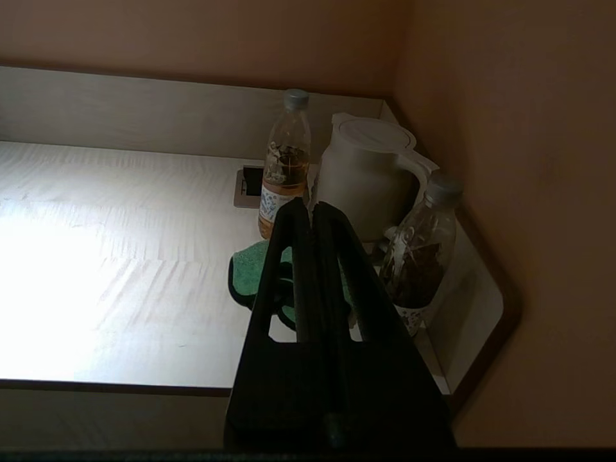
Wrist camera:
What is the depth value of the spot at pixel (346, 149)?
55.9 cm
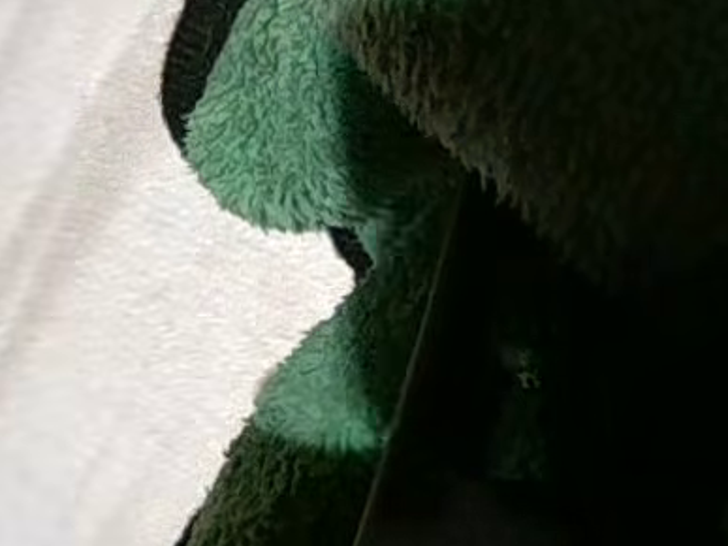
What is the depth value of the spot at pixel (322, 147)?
12.1 cm
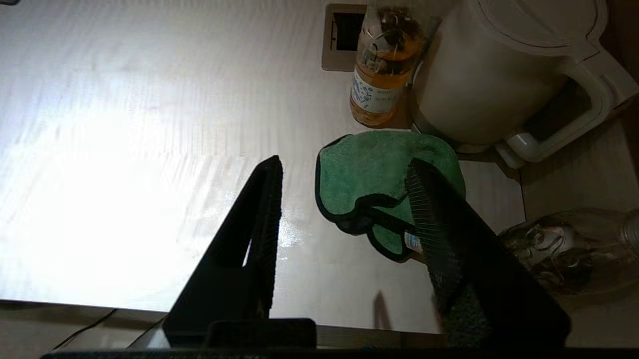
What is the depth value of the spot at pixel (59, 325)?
98.0 cm
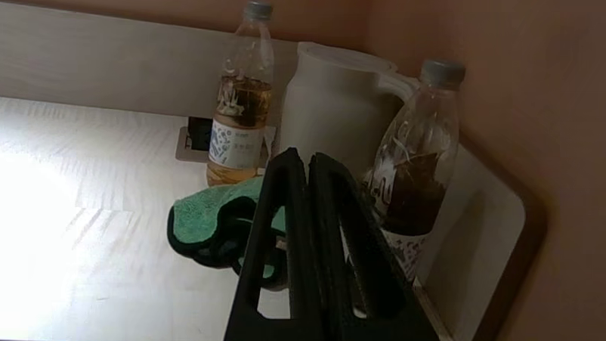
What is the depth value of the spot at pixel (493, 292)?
40.1 cm
